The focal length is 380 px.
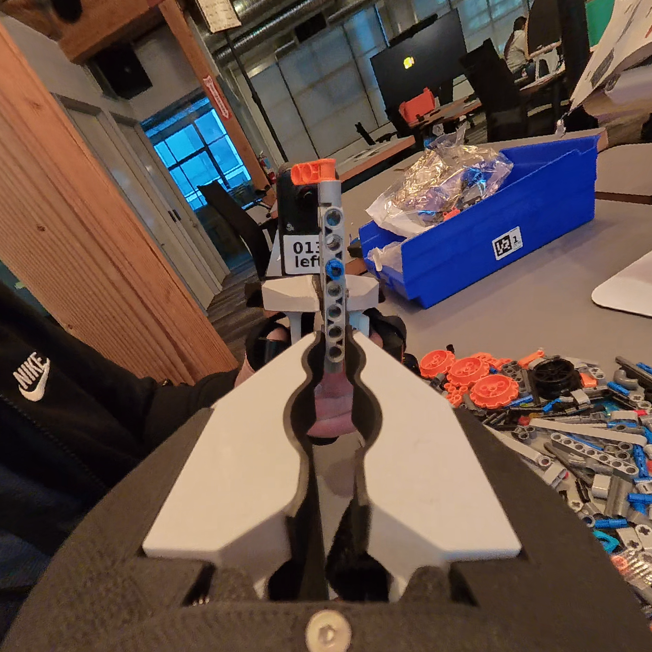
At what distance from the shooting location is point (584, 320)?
372 mm

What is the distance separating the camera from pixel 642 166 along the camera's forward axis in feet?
2.023

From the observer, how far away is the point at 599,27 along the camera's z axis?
2.511 meters

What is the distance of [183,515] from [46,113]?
82.5cm

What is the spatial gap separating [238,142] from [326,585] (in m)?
5.198

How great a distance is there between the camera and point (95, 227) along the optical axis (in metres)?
0.653

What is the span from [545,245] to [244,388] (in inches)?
22.16

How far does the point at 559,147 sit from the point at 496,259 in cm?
18.1

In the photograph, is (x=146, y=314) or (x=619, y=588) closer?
(x=619, y=588)

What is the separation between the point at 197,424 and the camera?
8.8 cm

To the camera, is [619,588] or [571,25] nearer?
[619,588]

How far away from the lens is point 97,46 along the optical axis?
4.635m

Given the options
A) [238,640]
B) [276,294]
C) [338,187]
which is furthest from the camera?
[276,294]

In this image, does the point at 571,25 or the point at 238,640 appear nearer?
the point at 238,640

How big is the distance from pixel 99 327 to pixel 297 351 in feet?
2.315

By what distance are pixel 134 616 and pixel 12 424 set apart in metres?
0.268

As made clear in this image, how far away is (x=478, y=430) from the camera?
0.085m

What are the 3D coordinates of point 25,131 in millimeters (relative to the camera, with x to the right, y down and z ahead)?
(-434, -275, 602)

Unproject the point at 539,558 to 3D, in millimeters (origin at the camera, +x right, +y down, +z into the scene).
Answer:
(35, 38, 57)

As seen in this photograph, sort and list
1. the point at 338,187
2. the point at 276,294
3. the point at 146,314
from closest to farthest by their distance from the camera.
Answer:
the point at 338,187, the point at 276,294, the point at 146,314

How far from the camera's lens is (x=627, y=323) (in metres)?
0.341

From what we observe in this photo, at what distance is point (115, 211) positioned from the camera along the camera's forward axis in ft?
2.380

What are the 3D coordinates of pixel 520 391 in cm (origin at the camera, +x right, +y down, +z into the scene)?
(16.7, 5.8, 32.1)
